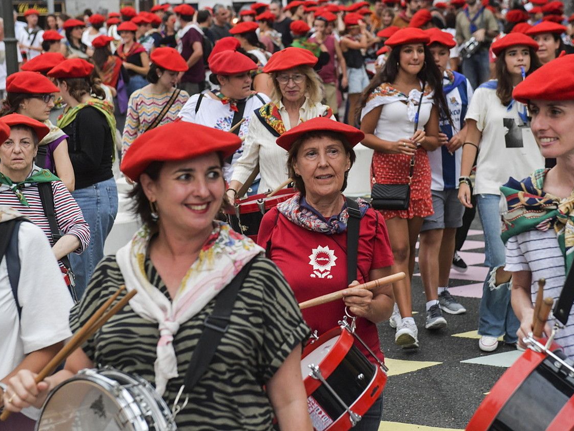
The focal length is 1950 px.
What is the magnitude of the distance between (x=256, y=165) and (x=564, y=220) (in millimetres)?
7466

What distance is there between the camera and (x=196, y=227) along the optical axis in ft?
19.3

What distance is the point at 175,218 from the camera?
19.4 feet

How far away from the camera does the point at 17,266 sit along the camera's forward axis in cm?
645

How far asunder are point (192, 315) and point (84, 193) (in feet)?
31.0

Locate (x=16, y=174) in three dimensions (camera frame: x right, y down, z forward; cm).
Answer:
(-149, -23, 1077)

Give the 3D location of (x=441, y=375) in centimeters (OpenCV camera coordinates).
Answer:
(103, 107, 1300)

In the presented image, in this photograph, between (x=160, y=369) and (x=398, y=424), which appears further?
(x=398, y=424)

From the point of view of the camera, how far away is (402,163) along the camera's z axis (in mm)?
14896

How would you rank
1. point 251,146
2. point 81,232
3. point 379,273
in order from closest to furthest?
point 379,273, point 81,232, point 251,146

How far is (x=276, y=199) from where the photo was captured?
41.5ft

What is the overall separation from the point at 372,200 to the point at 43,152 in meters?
2.76

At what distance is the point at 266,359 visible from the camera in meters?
5.77

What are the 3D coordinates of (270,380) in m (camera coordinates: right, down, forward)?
(-0.05, 0.49, 5.84)

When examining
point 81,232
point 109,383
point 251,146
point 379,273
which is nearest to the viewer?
point 109,383

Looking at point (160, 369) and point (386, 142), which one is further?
point (386, 142)

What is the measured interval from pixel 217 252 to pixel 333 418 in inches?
65.3

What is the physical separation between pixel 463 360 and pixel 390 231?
148 centimetres

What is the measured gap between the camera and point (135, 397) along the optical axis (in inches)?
204

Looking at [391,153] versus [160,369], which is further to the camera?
[391,153]

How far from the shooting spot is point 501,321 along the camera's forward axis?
1400 cm

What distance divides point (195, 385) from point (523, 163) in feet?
31.0

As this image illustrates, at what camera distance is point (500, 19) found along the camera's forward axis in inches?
1750
